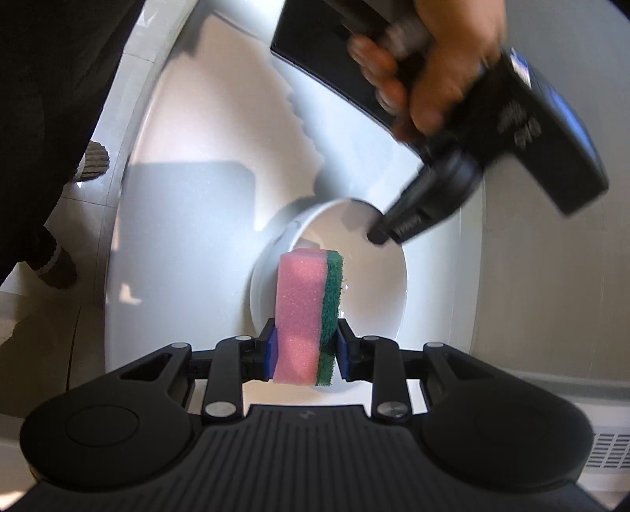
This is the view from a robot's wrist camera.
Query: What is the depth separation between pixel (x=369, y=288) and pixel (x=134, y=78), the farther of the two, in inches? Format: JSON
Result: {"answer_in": 20.0}
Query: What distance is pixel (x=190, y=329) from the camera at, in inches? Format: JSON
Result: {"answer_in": 8.3}
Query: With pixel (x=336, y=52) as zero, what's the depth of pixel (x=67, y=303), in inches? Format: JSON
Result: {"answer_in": 15.0}
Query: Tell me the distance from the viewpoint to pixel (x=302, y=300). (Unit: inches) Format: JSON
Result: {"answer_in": 5.1}
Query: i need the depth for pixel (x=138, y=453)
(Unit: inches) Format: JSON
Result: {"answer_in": 1.5}
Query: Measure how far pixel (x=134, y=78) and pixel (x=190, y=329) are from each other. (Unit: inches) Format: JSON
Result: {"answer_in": 40.1}
